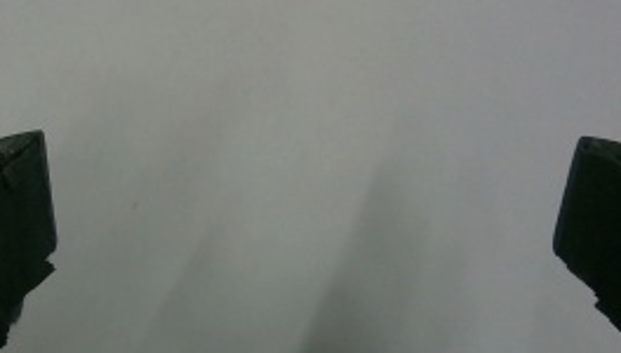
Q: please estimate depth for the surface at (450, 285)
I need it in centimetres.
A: The surface at (450, 285) lies at roughly 15.4 centimetres from the camera.
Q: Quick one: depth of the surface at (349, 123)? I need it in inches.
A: In this image, the depth of the surface at (349, 123) is roughly 6.7 inches.
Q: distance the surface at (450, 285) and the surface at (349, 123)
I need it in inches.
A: The Euclidean distance from the surface at (450, 285) to the surface at (349, 123) measures 2.3 inches.
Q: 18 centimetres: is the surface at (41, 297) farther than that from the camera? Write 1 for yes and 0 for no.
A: 0
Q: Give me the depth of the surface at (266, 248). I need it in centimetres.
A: From the lens, the surface at (266, 248) is about 14.6 centimetres away.
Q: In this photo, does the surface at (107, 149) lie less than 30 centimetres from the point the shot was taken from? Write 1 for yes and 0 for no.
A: 1
